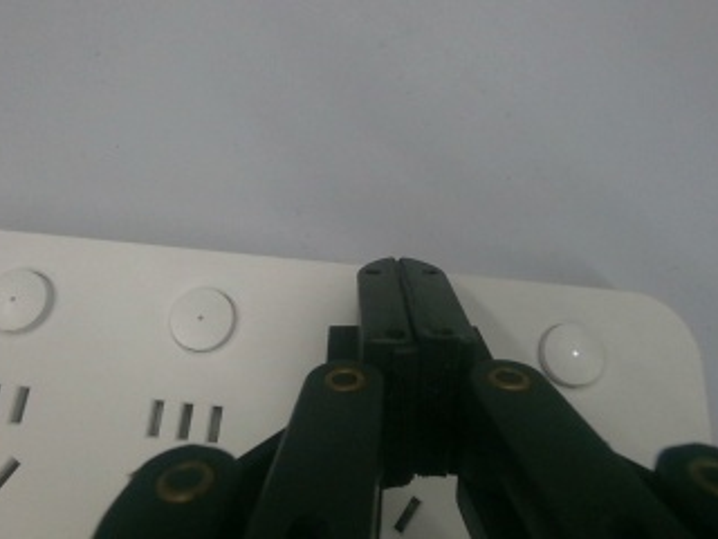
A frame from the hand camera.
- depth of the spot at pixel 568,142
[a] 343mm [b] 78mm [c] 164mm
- c
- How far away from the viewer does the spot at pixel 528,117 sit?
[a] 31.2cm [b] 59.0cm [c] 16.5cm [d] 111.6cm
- c
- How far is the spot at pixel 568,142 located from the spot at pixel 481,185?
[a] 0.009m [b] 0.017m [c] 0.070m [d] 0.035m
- d
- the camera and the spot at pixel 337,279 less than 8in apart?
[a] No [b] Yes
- b
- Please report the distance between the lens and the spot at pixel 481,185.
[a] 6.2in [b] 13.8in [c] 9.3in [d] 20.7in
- a
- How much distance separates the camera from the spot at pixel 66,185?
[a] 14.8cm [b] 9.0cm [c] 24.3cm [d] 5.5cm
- a
